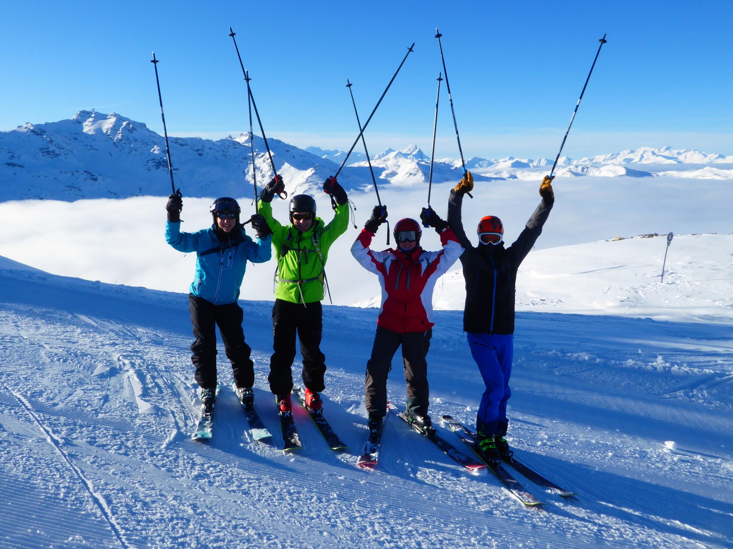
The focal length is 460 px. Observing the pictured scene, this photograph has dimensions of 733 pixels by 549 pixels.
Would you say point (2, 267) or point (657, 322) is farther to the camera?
point (657, 322)

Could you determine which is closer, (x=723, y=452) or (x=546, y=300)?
(x=723, y=452)

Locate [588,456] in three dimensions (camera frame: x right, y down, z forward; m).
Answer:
(1.82, 1.50, 3.85)

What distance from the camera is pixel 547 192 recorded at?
3.72 meters

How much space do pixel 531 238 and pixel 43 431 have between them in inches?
147

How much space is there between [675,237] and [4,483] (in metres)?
31.5

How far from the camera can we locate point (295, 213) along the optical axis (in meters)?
3.74

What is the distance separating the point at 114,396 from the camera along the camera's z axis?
376cm

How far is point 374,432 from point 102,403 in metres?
2.18

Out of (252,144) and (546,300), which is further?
(546,300)

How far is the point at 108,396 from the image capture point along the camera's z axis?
3.75 meters

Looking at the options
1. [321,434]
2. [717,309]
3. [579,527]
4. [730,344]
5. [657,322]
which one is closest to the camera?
[579,527]

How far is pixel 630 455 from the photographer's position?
399 cm

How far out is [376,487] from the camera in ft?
9.80

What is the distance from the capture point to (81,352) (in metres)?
4.69

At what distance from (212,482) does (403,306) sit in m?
1.82

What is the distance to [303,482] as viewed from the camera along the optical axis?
9.61 ft

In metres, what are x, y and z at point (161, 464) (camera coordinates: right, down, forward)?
(-1.31, 1.21, 2.90)

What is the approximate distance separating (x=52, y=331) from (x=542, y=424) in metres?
5.48

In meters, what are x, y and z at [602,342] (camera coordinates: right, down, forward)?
(3.73, 1.07, 7.40)

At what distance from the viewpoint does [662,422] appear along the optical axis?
15.7ft

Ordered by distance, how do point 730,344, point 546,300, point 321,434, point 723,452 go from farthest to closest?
point 546,300 > point 730,344 > point 723,452 > point 321,434

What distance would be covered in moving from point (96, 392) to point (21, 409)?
0.57 m
